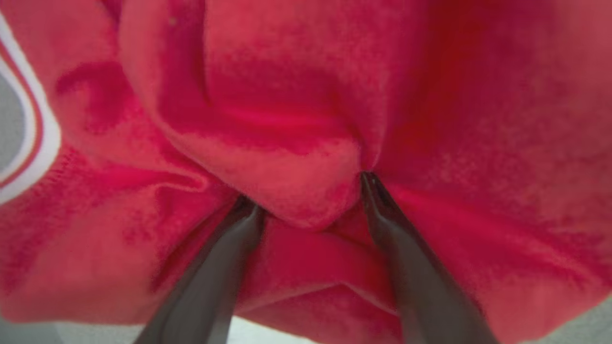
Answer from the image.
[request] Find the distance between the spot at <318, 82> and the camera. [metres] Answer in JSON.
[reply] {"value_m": 0.080}
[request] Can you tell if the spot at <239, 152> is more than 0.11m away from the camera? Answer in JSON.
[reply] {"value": false}
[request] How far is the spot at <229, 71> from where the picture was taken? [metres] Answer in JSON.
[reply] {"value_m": 0.077}
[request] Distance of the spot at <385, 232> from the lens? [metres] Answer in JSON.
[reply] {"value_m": 0.078}
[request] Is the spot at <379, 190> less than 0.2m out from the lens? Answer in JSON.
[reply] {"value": true}
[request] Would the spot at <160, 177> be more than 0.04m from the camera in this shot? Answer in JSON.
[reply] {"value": true}
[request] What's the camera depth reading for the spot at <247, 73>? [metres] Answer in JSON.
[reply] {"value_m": 0.077}
